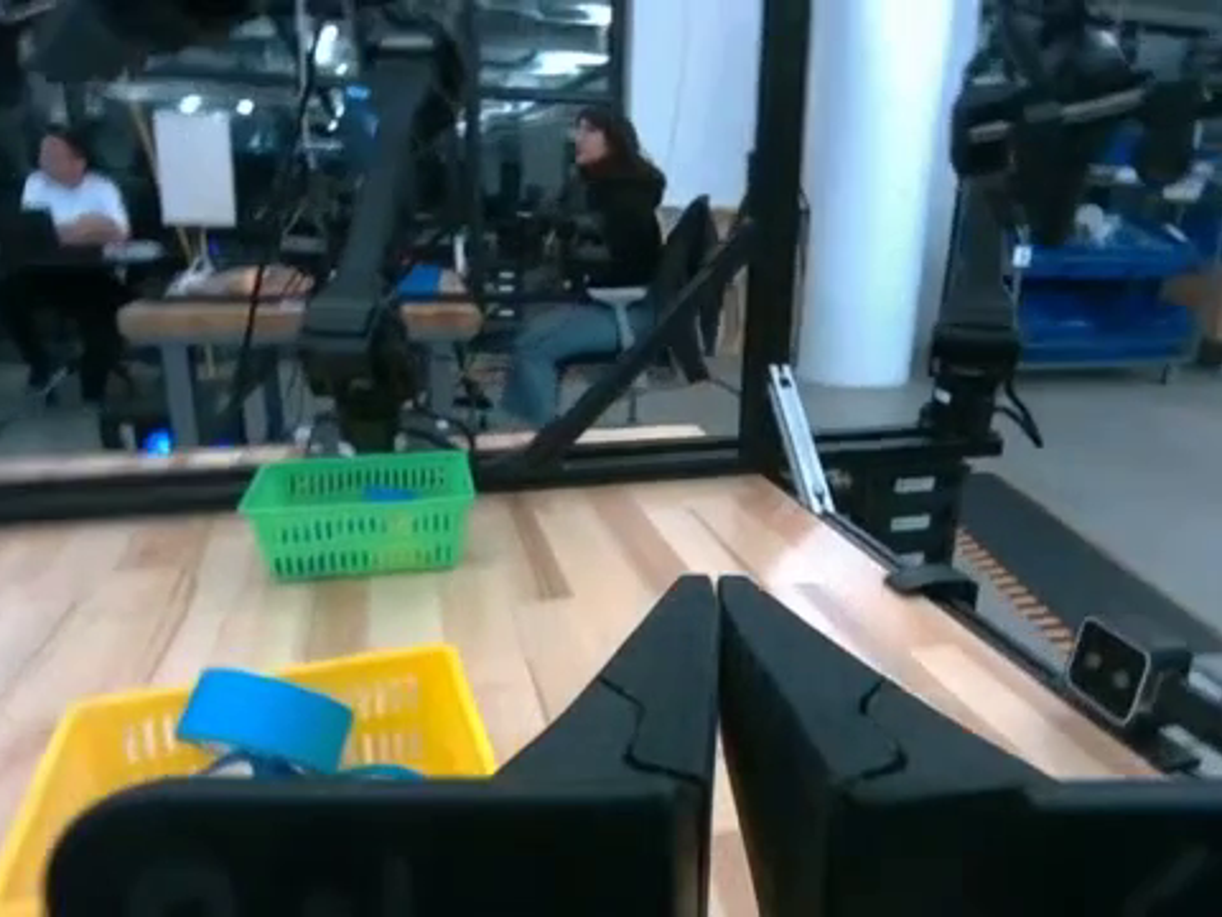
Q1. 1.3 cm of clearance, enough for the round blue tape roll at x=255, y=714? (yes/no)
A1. No.

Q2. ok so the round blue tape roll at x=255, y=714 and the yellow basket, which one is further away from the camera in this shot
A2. The yellow basket.

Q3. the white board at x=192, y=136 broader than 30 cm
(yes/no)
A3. No.

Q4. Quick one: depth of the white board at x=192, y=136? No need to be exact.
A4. Around 191 cm.

